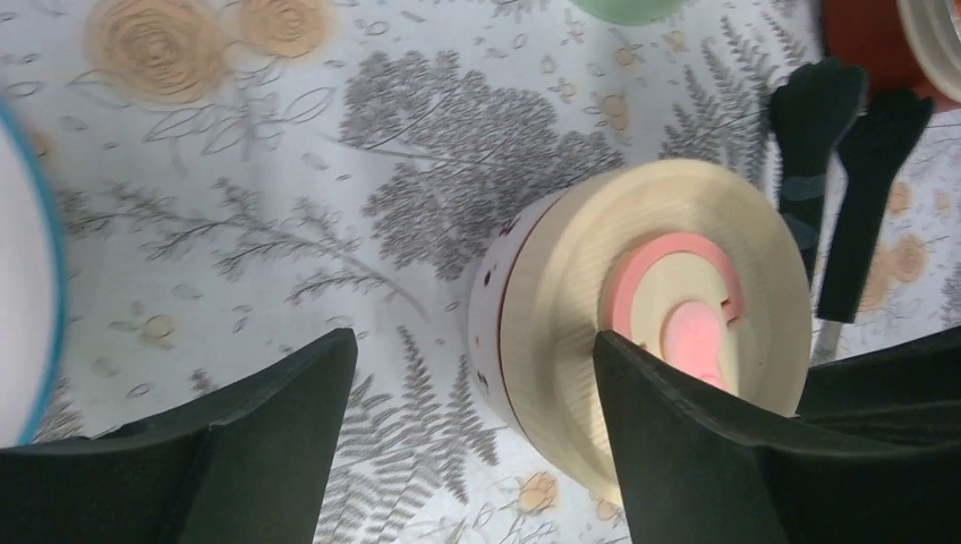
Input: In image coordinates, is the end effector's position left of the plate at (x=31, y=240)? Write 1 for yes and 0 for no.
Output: 0
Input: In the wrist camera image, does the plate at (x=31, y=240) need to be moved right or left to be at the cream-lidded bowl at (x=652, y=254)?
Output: right
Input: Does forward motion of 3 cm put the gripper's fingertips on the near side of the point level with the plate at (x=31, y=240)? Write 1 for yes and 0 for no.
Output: 0
